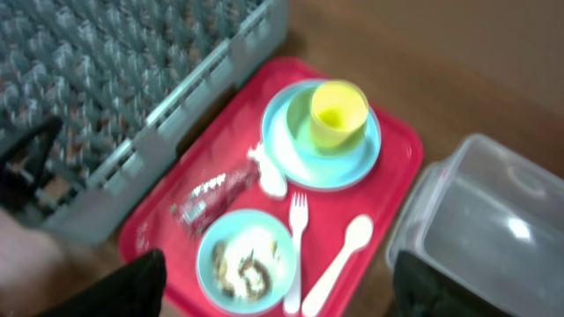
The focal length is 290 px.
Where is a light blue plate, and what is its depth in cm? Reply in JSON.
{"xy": [241, 219], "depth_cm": 37.6}
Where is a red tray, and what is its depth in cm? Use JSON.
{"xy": [216, 153], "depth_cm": 43.9}
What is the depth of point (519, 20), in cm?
59.3
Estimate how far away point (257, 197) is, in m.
0.419
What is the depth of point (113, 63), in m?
0.466
